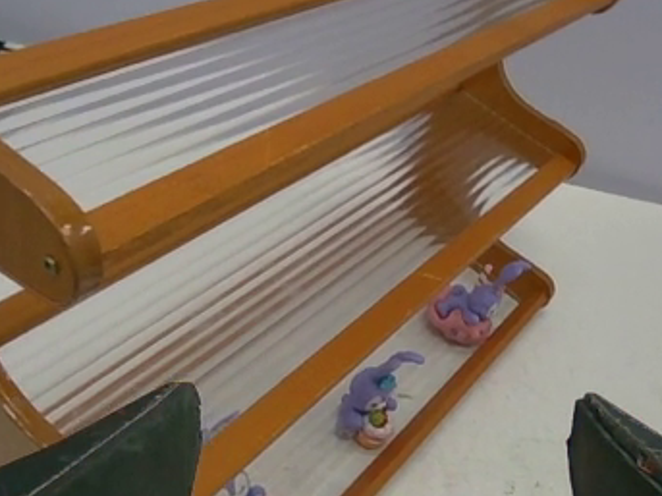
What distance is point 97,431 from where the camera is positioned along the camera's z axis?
116 mm

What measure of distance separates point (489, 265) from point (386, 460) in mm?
262

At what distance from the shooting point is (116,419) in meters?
0.12

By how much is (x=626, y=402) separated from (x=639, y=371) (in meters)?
0.05

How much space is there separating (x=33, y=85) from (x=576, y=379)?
1.751 ft

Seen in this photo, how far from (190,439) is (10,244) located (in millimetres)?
135

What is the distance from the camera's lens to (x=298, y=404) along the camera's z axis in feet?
1.26

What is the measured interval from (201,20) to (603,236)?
24.46 inches

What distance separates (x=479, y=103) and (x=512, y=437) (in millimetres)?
289

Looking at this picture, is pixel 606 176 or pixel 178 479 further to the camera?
pixel 606 176

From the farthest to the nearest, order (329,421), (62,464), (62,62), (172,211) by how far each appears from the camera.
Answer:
(329,421) > (62,62) > (172,211) > (62,464)

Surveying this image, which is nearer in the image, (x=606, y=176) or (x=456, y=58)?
(x=456, y=58)

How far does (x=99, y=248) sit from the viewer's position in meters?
0.24

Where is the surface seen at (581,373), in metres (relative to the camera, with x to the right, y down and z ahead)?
(0.233, 0.116, 0.680)

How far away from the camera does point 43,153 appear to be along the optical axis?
277 millimetres

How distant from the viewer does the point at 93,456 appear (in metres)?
0.10

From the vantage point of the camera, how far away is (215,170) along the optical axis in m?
0.29

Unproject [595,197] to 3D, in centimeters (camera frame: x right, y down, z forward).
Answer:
(32.4, -6.2, 91.3)

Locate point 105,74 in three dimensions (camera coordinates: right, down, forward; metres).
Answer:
(-0.090, -0.069, 0.323)

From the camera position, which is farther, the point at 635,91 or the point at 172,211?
the point at 635,91

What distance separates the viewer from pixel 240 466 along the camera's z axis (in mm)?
351

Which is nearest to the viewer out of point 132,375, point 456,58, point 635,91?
point 132,375

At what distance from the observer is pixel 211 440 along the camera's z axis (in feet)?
1.16
